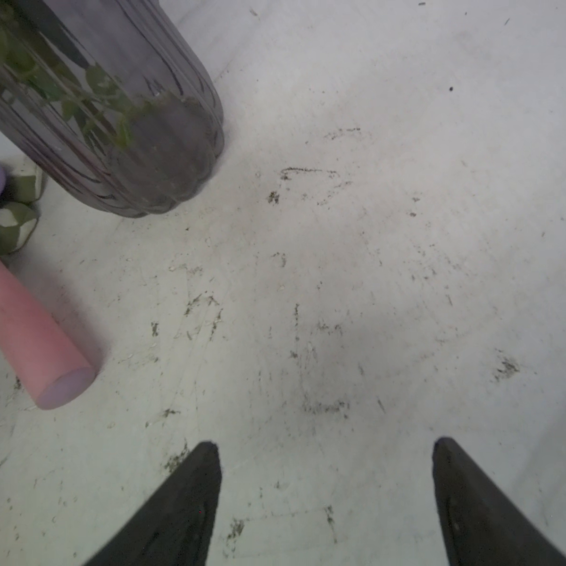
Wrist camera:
<question>Could you estimate how far the purple trowel seen at [52, 368] is from the camera? Round it.</question>
<answer>15 centimetres</answer>
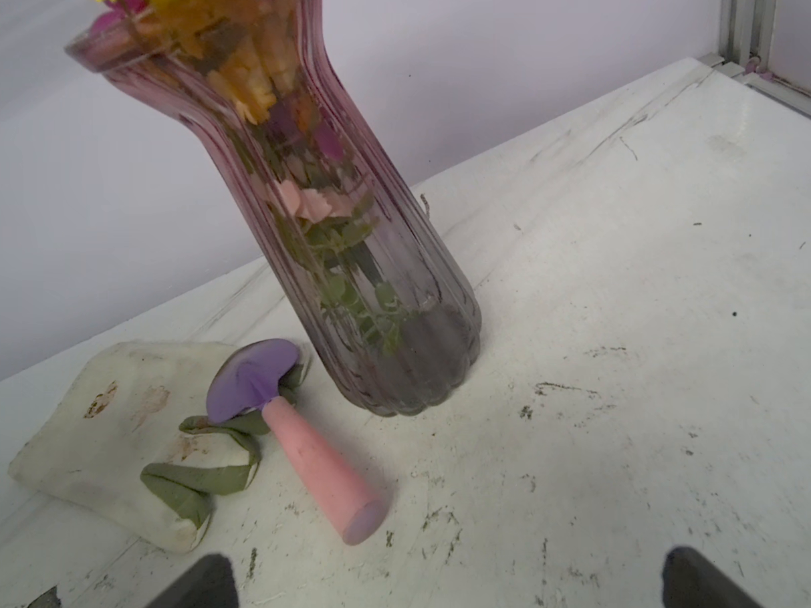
<question>Could you estimate how far the pink handle is from the camera? Round it.</question>
<answer>23 centimetres</answer>
